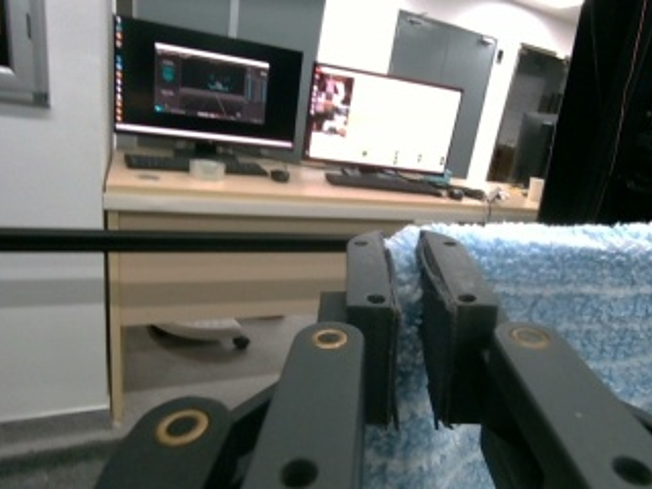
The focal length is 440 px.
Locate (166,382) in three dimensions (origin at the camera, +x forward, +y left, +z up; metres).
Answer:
(1.584, 0.557, -0.482)

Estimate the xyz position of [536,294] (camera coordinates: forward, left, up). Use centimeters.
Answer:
(12.4, -6.1, -1.4)

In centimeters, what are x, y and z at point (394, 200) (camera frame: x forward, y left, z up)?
(147.2, -23.1, 14.7)

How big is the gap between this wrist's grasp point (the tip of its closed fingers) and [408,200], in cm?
142.7

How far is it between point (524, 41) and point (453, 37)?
0.897 metres

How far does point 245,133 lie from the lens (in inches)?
63.72

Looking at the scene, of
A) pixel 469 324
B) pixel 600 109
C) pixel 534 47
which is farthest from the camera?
pixel 534 47

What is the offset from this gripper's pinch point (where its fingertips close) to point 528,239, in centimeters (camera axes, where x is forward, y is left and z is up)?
(1.1, -4.1, 0.9)

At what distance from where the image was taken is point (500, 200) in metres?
1.737

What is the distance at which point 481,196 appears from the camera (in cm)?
174.1

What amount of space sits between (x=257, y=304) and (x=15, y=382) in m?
0.663

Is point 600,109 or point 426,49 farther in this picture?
point 426,49

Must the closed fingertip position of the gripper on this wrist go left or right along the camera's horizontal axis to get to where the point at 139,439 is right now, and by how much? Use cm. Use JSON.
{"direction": "left", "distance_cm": 4.0}

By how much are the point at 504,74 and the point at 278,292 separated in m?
4.119

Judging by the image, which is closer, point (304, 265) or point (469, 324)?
point (469, 324)

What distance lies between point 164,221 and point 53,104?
0.356 m

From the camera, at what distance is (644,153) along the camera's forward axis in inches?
49.87

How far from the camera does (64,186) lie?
3.567 ft

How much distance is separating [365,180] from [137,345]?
42.81 inches

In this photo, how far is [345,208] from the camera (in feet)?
4.530

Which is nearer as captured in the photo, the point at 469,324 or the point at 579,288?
the point at 469,324

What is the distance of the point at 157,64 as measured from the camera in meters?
1.440

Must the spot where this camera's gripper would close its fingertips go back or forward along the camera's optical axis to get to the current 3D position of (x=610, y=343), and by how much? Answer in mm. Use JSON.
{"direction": "forward", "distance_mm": 19}

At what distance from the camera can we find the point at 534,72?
181.37 inches

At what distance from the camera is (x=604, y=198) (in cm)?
130.1

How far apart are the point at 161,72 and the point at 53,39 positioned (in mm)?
481

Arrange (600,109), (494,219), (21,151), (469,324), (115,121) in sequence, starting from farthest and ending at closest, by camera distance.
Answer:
1. (494,219)
2. (115,121)
3. (600,109)
4. (21,151)
5. (469,324)
